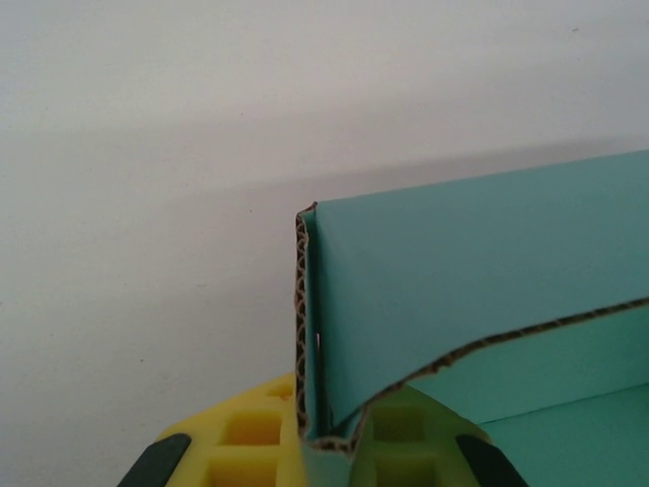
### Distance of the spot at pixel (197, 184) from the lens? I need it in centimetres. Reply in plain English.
The spot at pixel (197, 184) has a depth from the camera of 18.4 cm.

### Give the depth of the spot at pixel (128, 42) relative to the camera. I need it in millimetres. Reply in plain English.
The distance from the camera to the spot at pixel (128, 42) is 225 mm.

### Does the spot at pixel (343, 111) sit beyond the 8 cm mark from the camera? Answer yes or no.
Yes.

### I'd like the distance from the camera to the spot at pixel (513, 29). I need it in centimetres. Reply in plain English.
In camera coordinates, the spot at pixel (513, 29) has a depth of 23.9 cm.

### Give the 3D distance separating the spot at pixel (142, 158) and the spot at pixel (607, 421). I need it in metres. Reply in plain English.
The 3D distance between the spot at pixel (142, 158) and the spot at pixel (607, 421) comes to 0.217 m.

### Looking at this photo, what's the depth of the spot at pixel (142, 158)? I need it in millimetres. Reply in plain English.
Seen from the camera, the spot at pixel (142, 158) lies at a depth of 189 mm.

